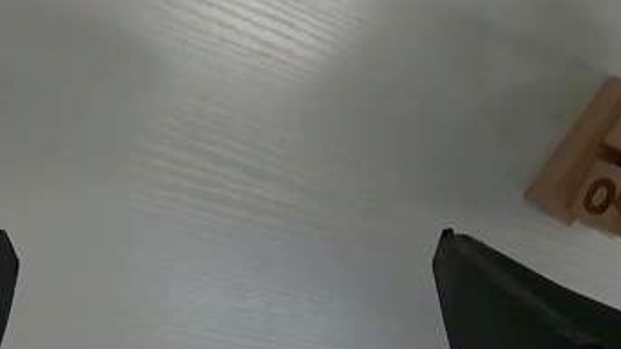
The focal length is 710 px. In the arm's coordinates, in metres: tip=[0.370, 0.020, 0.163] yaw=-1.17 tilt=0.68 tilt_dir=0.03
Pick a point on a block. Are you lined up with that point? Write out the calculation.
Block: at (554, 188)
Going straight down, the gripper lands at: (131, 116)
Offset right in the image ≈ 0.203 m
Offset up in the image ≈ -0.047 m
Image right, in the arm's axes = (cos(yaw), sin(yaw)) = (cos(-1.17), sin(-1.17)) = (0.390, -0.921)
Image up, in the arm's axes = (-sin(yaw), cos(yaw)) = (0.921, 0.390)
Move = offset right × image right + offset up × image up = 0.203 × (0.390, -0.921) + (-0.047) × (0.921, 0.390) = (0.036, -0.205) m
Goal = tip + move = (0.370, 0.020) + (0.036, -0.205) = (0.406, -0.185) m
Distance to move = √(0.036² + (-0.205)²) = 0.208 m
Lined up (within 0.02 m)? 0.208 ≥ 0.02, so no
